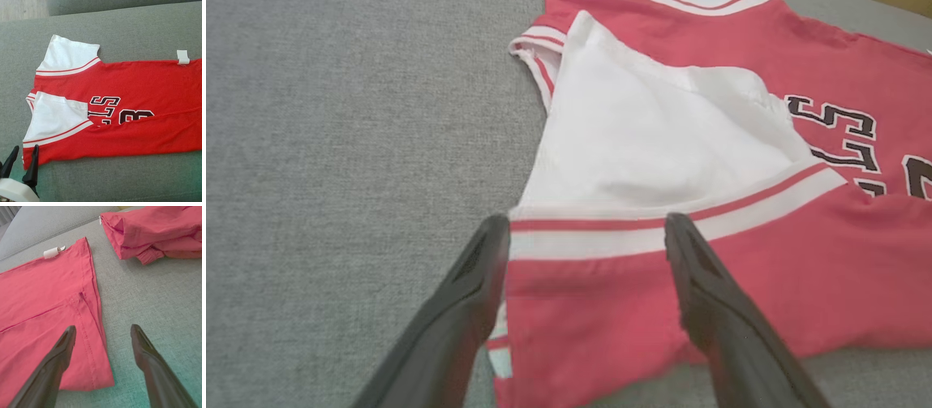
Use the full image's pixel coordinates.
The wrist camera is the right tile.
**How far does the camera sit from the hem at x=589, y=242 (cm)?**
about 13.4 cm

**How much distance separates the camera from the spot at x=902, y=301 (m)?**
about 0.160 m

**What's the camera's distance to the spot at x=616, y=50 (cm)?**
about 19.2 cm

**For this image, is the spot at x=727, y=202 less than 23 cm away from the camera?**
yep

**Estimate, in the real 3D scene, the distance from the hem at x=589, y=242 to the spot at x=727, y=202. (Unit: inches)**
about 2.6 in

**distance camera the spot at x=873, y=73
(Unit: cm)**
about 26.6 cm

